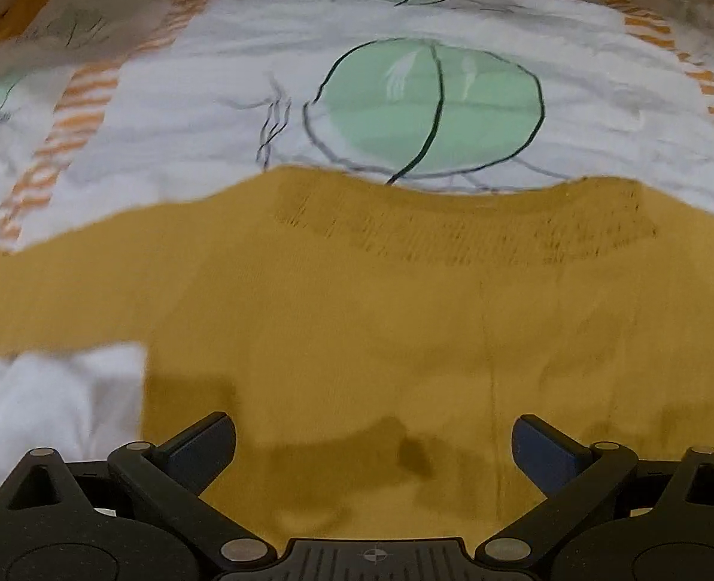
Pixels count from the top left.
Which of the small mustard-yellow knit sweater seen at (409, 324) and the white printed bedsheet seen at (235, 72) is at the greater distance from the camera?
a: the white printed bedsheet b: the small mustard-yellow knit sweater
a
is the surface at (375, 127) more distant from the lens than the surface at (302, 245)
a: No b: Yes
b
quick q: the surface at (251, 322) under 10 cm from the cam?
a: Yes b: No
b
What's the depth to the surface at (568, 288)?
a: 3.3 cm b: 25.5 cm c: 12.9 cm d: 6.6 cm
b
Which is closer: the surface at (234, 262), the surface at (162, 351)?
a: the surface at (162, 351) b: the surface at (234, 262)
a
